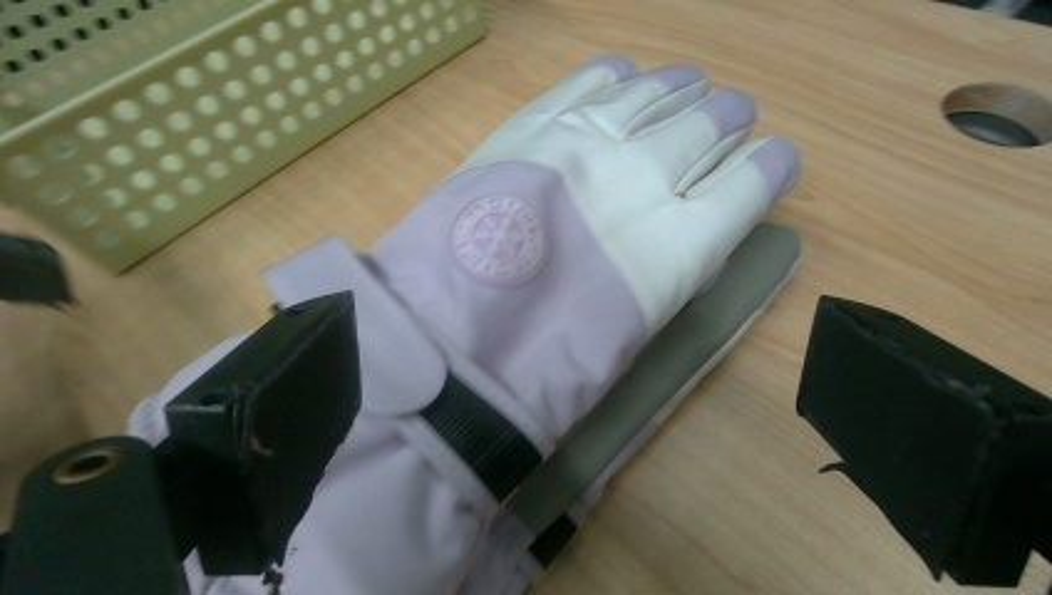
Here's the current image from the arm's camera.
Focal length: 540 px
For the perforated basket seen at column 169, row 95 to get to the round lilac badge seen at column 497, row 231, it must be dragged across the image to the right.
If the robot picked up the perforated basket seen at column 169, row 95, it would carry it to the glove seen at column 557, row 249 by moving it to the right in the frame.
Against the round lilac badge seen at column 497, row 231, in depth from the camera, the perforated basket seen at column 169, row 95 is farther.
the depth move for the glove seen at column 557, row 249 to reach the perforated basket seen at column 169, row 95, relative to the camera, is farther
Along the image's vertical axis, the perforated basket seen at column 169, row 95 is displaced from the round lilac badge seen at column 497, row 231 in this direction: up.
